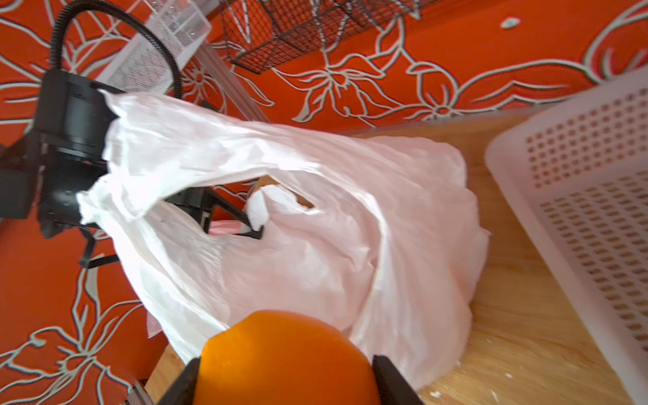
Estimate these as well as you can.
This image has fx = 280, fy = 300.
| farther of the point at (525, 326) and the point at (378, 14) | The point at (378, 14) |
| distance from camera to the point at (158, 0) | 24.4 inches |
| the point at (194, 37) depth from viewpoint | 22.3 inches |
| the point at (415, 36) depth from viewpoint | 20.5 inches |
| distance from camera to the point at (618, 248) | 13.9 inches |
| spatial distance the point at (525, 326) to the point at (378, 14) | 19.0 inches |
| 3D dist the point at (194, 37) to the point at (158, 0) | 6.5 inches |
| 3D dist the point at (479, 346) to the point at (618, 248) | 7.0 inches |
